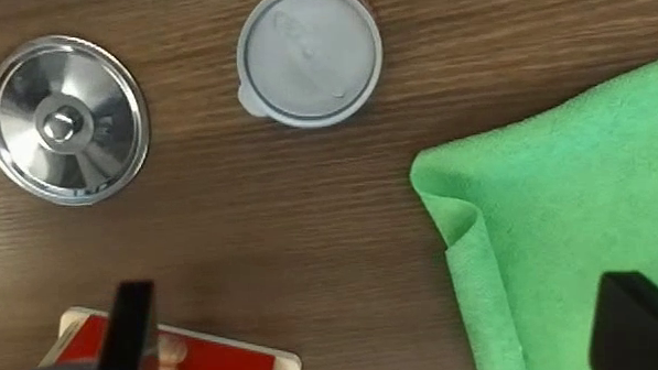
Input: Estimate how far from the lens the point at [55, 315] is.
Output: ~50.5 centimeters.
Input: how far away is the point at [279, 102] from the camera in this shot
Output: ~39.7 centimeters.
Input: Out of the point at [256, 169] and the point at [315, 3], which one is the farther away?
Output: The point at [256, 169].
